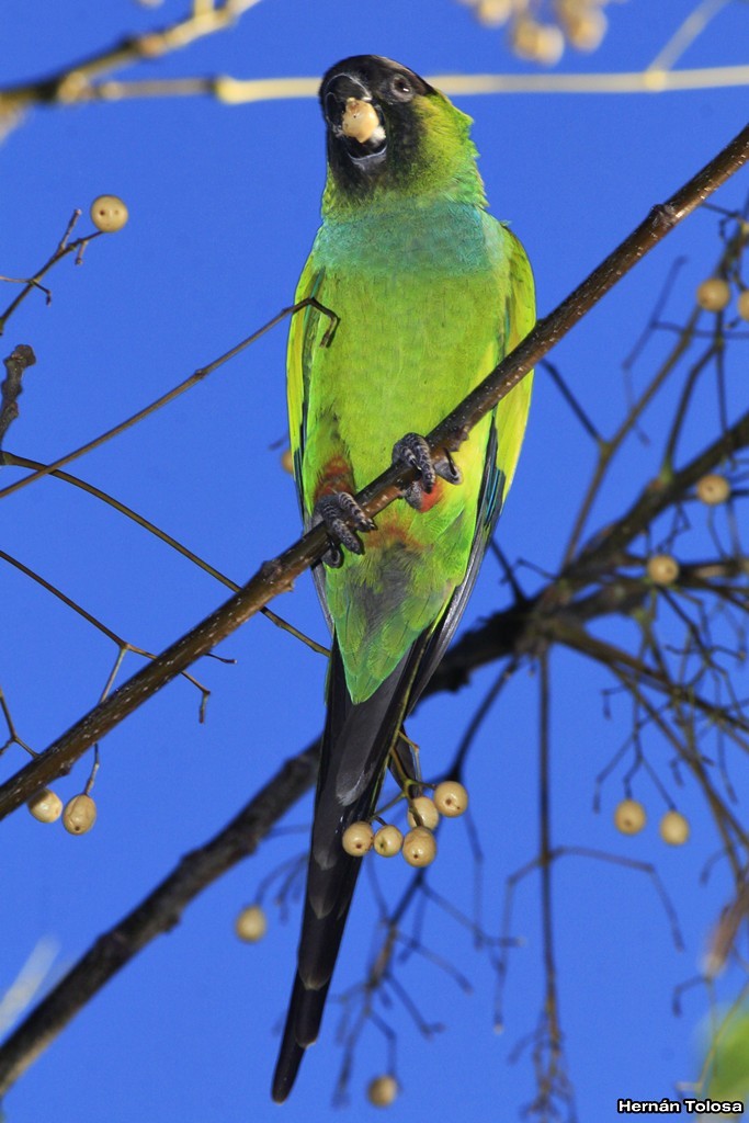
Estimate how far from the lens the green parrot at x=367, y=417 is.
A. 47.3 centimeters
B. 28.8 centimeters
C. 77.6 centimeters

A

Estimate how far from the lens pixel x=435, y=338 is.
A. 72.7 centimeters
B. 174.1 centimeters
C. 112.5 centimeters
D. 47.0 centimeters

D

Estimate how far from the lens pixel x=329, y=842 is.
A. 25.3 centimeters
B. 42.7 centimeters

B

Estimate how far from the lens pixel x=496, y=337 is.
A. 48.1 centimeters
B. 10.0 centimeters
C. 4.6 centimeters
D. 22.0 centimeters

A

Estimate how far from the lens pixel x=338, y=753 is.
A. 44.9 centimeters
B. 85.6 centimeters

A

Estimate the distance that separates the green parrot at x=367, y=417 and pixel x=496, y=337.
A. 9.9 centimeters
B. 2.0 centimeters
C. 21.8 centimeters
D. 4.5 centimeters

D

